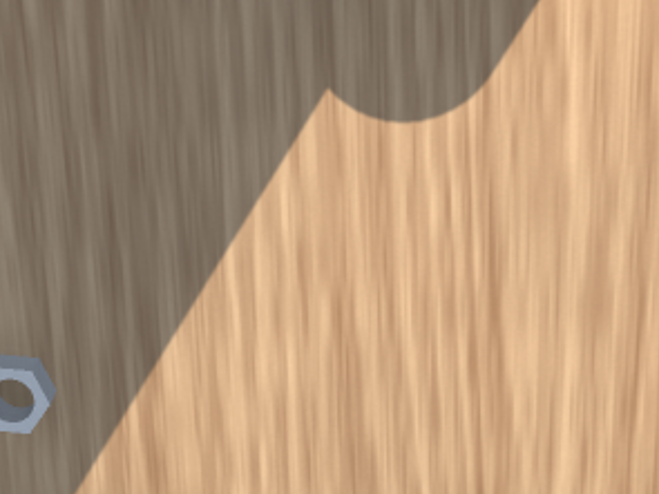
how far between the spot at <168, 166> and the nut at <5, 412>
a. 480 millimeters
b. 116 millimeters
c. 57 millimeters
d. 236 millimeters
c

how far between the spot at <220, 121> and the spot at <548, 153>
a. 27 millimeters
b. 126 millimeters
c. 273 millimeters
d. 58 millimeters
d

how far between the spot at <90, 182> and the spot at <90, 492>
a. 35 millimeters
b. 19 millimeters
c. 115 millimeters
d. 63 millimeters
d

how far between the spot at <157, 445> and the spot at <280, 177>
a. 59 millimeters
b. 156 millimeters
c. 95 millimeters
a

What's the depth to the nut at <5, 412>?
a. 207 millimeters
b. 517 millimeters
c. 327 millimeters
a

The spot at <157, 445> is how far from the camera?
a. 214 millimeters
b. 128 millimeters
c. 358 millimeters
a

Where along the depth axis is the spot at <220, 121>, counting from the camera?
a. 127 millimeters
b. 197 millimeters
b

